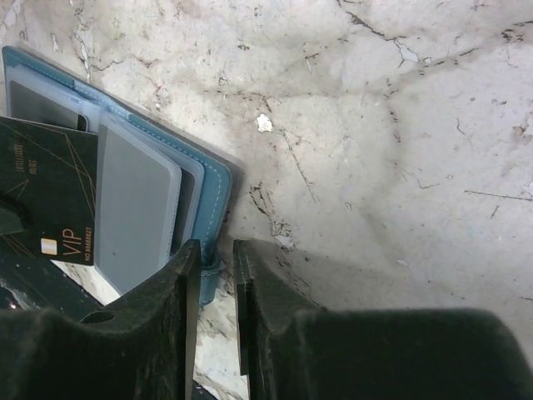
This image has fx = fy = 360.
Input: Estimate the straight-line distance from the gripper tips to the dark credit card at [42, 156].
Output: 10.1 centimeters
